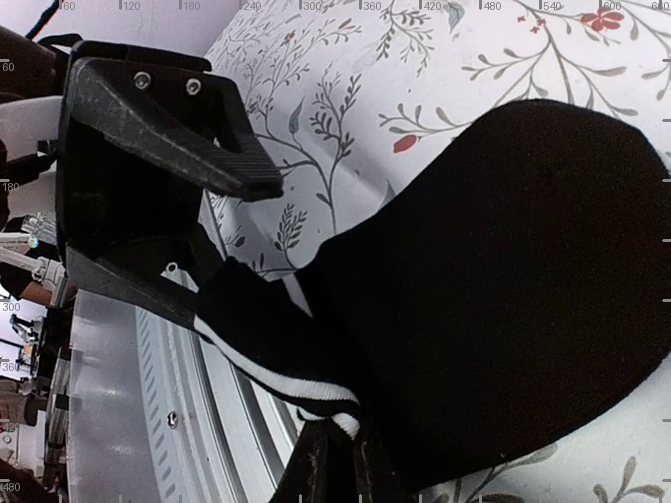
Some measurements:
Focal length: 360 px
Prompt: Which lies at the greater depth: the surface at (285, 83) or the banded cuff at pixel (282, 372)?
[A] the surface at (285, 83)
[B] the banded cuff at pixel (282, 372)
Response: A

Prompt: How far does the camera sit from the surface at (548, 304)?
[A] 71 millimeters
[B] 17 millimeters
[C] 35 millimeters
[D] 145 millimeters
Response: A

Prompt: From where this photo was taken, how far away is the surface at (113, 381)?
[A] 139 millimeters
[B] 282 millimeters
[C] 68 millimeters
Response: B

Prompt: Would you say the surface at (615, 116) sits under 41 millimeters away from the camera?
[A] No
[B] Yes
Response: A

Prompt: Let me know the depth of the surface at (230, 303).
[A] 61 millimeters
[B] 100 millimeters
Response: B

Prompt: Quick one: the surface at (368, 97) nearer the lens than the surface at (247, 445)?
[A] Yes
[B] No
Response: B

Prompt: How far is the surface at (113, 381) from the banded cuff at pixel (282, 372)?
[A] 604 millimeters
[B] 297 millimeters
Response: B

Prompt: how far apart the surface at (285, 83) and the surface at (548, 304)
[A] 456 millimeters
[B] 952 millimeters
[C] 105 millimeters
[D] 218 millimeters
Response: D

